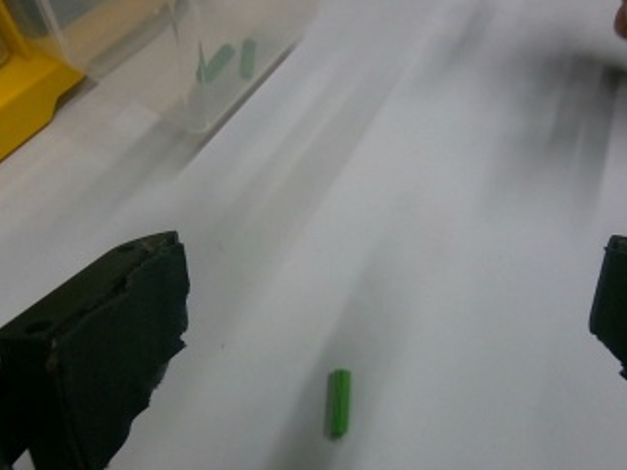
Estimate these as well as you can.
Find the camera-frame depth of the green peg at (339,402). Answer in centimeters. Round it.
17 centimeters
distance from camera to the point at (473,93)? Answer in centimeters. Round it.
27 centimeters
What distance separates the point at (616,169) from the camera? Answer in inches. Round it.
10 inches
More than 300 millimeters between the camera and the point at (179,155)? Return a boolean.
false
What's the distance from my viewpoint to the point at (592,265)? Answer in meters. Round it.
0.22 meters
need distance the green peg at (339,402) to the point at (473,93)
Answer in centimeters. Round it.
21 centimeters
